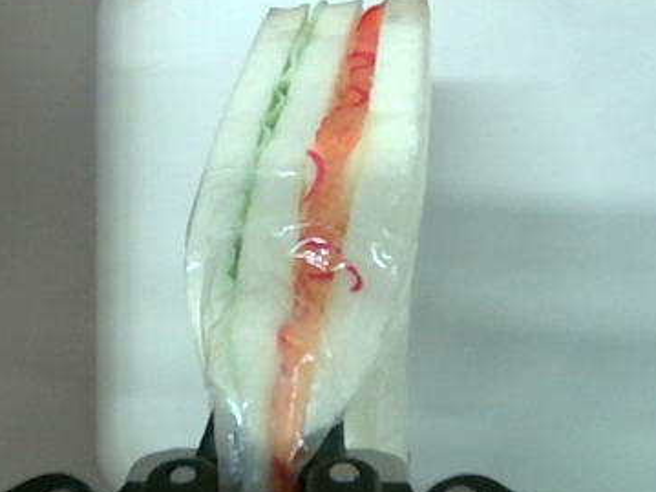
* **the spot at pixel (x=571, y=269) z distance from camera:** 32.1 centimetres
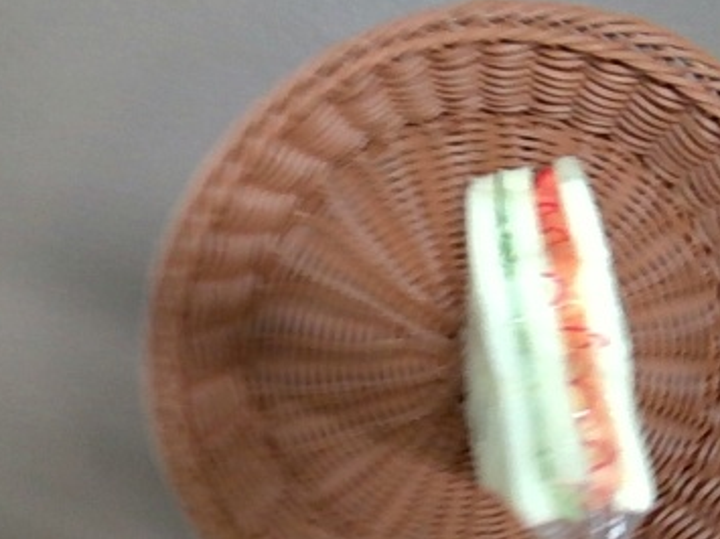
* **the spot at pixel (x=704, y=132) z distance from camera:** 31.7 centimetres
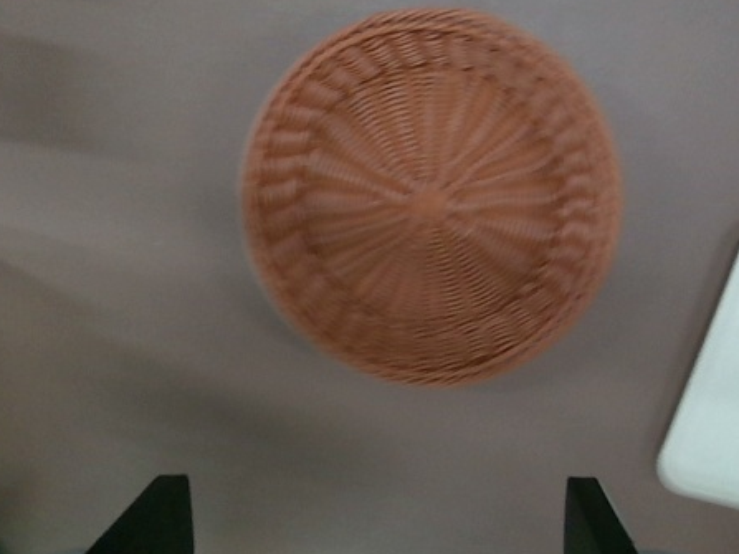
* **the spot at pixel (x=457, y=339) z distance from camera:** 54.9 centimetres
